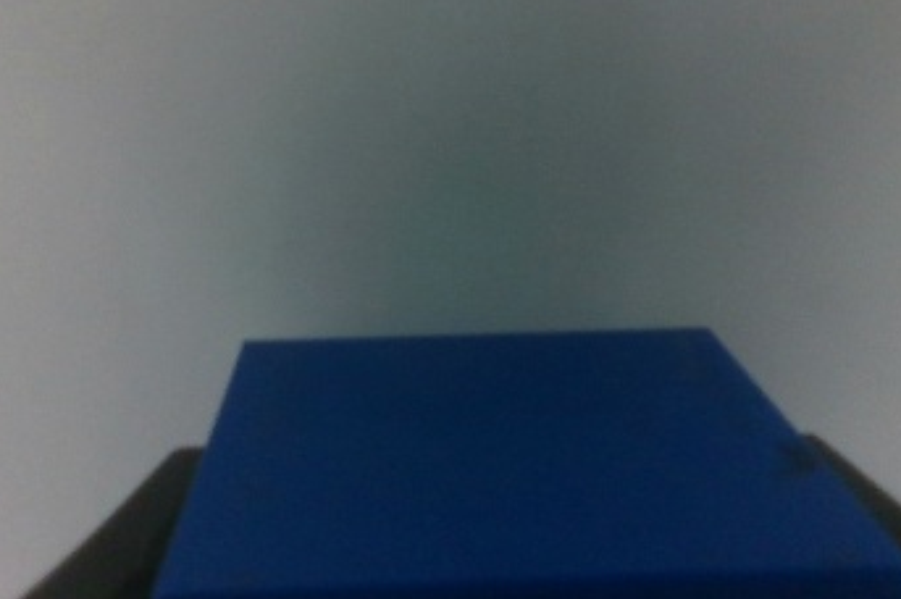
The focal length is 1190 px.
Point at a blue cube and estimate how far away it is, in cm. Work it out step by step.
Location: (516, 521)
Endpoints: (179, 520), (873, 520)
Size in pixels = 873 - 179 = 694 px
Actual size ~ 5.7 cm
Depth = focal length * actual size / size in pixels = 1190 * 5.7 / 694 = 9.8 cm
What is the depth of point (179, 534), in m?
0.095
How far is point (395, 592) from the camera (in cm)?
8.9
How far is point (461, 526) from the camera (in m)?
0.098
